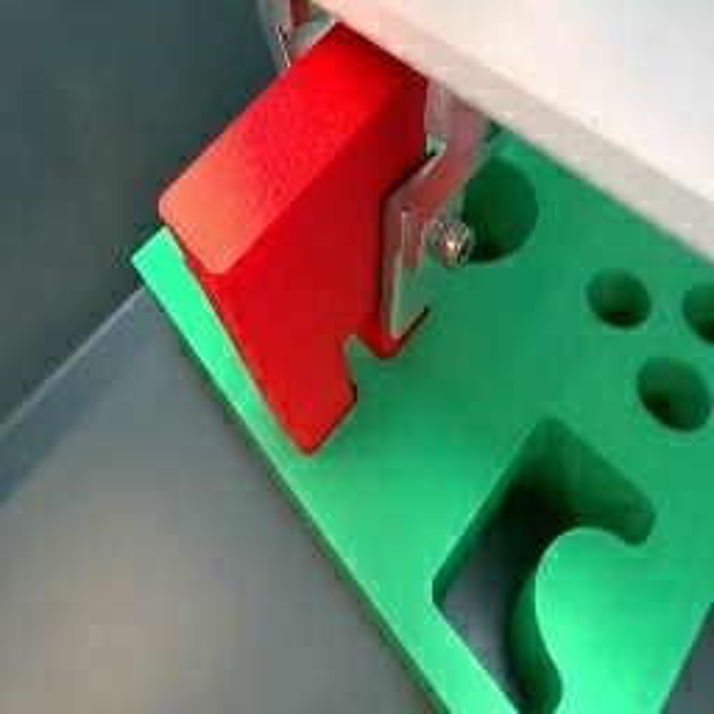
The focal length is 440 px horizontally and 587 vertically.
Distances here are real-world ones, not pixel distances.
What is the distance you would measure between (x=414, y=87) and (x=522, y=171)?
0.110 m

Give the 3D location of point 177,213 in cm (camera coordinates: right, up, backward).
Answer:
(-4.1, 2.5, -10.2)

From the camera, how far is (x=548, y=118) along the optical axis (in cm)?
6.8

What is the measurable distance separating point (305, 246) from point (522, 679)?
0.442 feet

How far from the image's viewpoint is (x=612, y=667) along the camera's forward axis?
12.3 cm

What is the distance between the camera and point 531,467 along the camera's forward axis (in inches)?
6.53

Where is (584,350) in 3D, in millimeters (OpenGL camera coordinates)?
(85, 2, -157)

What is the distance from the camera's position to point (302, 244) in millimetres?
106

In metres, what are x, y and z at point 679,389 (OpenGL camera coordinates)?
(0.121, -0.009, -0.158)

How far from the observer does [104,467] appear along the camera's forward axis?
0.717ft

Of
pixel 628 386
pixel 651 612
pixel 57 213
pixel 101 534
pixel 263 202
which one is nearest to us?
pixel 263 202

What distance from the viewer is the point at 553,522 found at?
17.6 cm

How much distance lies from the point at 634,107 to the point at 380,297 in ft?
0.280

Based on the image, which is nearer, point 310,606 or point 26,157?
point 310,606

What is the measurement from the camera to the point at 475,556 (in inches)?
6.89

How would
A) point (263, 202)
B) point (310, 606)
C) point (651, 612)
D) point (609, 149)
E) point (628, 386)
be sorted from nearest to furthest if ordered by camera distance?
point (609, 149), point (263, 202), point (651, 612), point (628, 386), point (310, 606)

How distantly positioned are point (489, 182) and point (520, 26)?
0.147 metres

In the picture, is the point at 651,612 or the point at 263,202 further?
the point at 651,612

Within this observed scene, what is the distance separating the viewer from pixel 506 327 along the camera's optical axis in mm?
164

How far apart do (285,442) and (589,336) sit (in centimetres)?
11.6

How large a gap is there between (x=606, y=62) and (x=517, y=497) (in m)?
0.143

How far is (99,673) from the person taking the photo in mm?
177

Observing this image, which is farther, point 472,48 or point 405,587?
point 405,587
